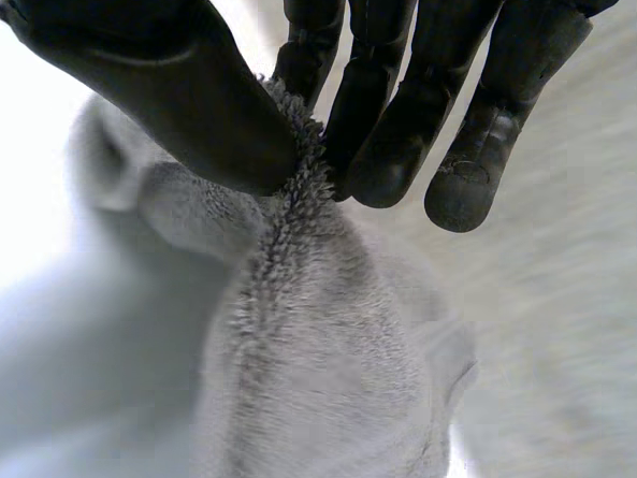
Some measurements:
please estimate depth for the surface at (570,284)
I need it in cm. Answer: about 52.7 cm
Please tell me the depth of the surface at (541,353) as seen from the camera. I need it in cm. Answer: about 54.5 cm
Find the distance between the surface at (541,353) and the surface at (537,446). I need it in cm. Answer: about 12.2 cm
